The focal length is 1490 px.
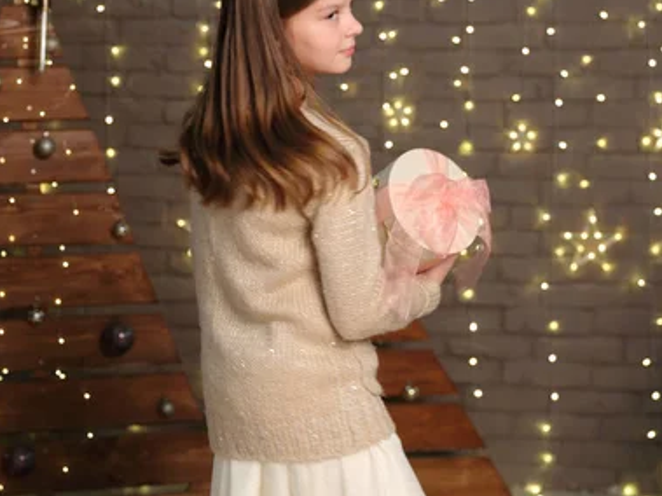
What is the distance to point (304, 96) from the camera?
2246 mm

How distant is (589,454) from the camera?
4.48 metres

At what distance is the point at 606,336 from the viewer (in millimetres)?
4419

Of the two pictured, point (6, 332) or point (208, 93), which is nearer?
point (208, 93)

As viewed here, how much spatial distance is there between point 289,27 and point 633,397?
97.9 inches

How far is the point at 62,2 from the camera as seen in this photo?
4.49 m

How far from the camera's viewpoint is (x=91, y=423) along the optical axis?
3655mm

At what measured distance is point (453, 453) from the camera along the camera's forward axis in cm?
443

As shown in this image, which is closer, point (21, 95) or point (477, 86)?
point (21, 95)

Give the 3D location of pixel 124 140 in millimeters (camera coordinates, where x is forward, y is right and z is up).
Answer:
(4497, -620, 323)

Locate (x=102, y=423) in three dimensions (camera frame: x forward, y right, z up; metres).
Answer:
(3.65, -0.56, -0.43)

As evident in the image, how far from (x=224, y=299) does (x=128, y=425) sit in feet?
4.73

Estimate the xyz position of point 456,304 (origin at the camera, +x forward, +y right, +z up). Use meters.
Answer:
(4.47, 0.38, -0.17)

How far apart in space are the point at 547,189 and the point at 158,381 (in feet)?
4.54

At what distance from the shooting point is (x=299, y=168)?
2.16 meters

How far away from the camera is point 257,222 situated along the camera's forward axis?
2.22m

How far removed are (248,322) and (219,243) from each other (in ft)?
0.42

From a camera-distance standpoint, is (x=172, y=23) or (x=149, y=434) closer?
(x=149, y=434)

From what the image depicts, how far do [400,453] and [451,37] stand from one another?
229 centimetres

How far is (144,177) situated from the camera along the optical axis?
4505 mm

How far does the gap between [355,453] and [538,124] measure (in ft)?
7.60

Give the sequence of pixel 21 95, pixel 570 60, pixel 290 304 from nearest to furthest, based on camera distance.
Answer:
pixel 290 304 < pixel 21 95 < pixel 570 60

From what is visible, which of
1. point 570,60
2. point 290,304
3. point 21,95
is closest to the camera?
point 290,304
